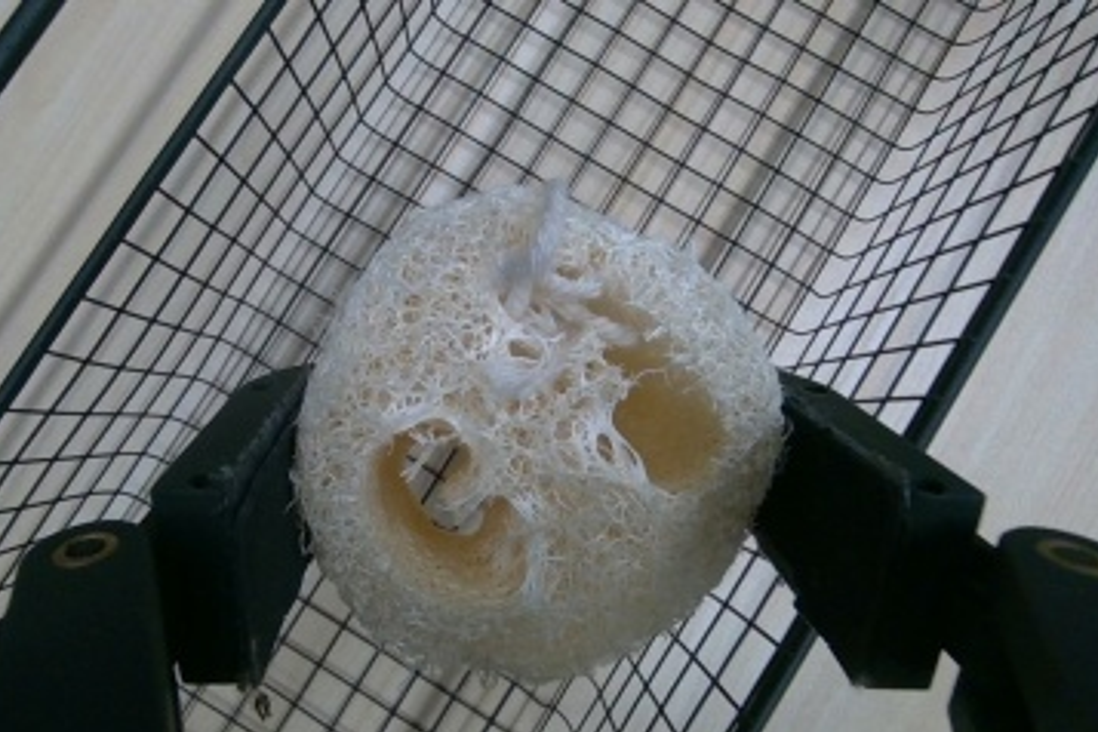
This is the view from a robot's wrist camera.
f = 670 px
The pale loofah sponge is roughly 5.4cm across.
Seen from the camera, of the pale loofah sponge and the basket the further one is the basket.
